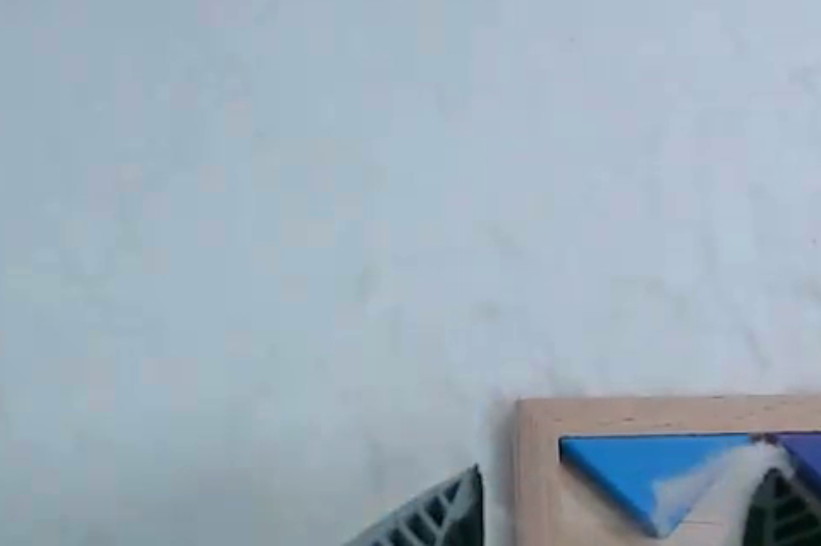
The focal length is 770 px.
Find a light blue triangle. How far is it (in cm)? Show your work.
Pixel: (624, 464)
Opposite edges: (655, 436), (655, 534)
Size in the image = 534 - 436 = 98 px
True size ≈ 2.3 cm
Distance = focal length × true size / size in the image = 770 × 2.3 / 98 = 18.1 cm
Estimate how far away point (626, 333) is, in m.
0.203
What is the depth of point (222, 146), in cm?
20.6
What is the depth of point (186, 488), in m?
0.181
